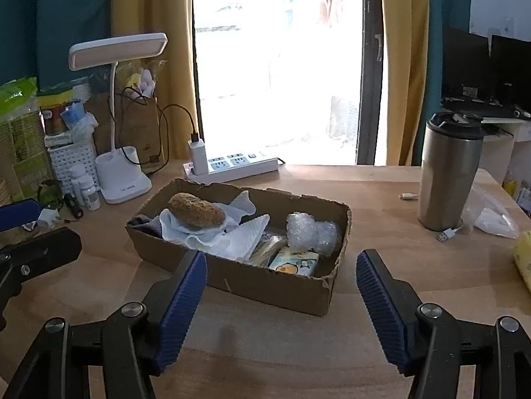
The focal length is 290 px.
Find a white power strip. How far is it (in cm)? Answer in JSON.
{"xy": [237, 165], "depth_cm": 56.1}
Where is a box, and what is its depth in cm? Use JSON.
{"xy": [302, 294], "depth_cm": 26.0}
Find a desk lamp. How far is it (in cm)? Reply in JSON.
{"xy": [123, 180], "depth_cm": 51.6}
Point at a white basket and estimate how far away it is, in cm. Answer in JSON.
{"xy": [64, 157], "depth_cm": 45.2}
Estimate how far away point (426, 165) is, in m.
0.371
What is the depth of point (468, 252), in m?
0.334
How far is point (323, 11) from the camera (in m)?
1.492
